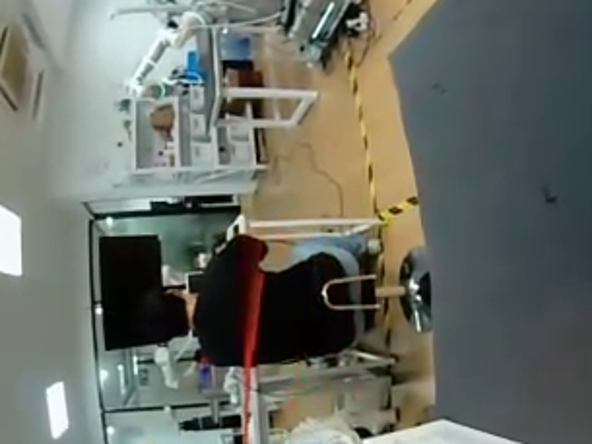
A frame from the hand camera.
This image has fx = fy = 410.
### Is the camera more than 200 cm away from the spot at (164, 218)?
Yes.

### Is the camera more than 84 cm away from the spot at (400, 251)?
Yes.

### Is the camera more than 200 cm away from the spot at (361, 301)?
No.

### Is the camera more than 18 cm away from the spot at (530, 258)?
Yes.

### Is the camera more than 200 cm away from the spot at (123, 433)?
Yes.

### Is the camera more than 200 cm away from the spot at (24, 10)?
Yes.

